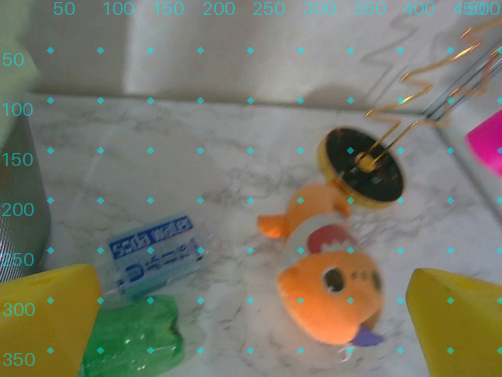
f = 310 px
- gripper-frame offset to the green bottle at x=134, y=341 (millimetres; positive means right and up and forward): [-89, -142, 72]
